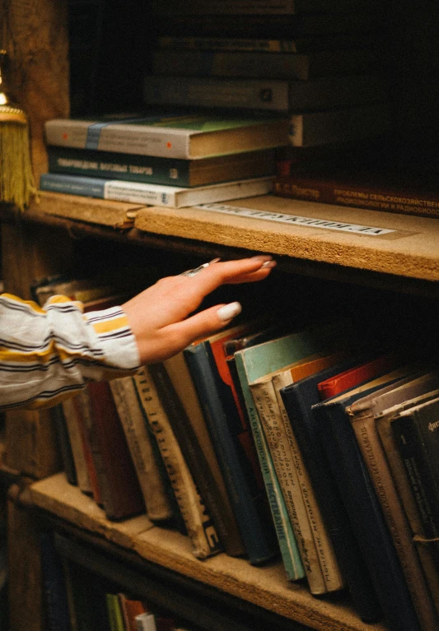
Prompt: How far away does the beige book @ <296, 468> sit from the point where this was shot?
(A) 1.760 m
(B) 0.967 m
(C) 0.292 m
(D) 0.531 m
Response: B

Prompt: Next: overall length of the beige book @ <296, 468>.
(A) 0.197 m
(B) 0.094 m
Response: A

Prompt: How far is the beige book @ <296, 468> located from the dark blue book @ <330, 490>?
(A) 0.024 m
(B) 0.040 m
Response: B

Prompt: Whats the length of the dark blue book @ <330, 490>
(A) 0.124 m
(B) 0.214 m
(C) 0.371 m
(D) 0.641 m
Response: B

